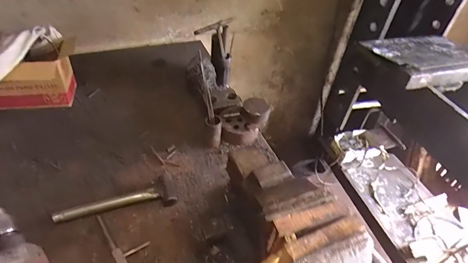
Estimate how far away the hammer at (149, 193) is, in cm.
67.6
